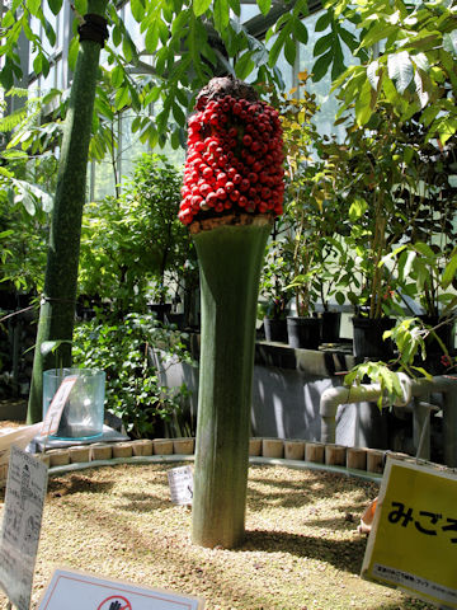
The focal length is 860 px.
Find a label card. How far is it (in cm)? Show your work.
Pixel: (180, 484)
Edges: (179, 467), (182, 503)
Size in the image = sqrt((182 - 179)^2 + (503 - 467)^2) = 36 px
Actual size ≈ 9.9 cm
Depth = focal length * actual size / size in the image = 860 * 9.9 / 36 = 236.5 cm
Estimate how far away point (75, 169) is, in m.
2.942
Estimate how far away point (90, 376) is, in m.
2.782
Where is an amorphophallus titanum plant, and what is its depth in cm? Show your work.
Pixel: (229, 286)
Edges: (221, 545), (236, 80)
Size in the image = sqrt((236 - 221)^2 + (545 - 80)^2) = 465 px
Actual size ≈ 112.0 cm
Depth = focal length * actual size / size in the image = 860 * 112.0 / 465 = 207.1 cm
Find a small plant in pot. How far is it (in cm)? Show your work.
Pixel: (301, 214)
Edges: (298, 76), (306, 346)
Size in the image = sqrt((306 - 298)^2 + (346 - 76)^2) = 270 px
Actual size ≈ 134.4 cm
Depth = focal length * actual size / size in the image = 860 * 134.4 / 270 = 428.1 cm
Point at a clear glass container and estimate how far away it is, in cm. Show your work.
Pixel: (78, 402)
Edges: (70, 369), (84, 439)
Size in the image = sqrt((84 - 70)^2 + (439 - 369)^2) = 71 px
Actual size ≈ 23.2 cm
Depth = focal length * actual size / size in the image = 860 * 23.2 / 71 = 281.0 cm
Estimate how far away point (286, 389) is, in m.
4.362
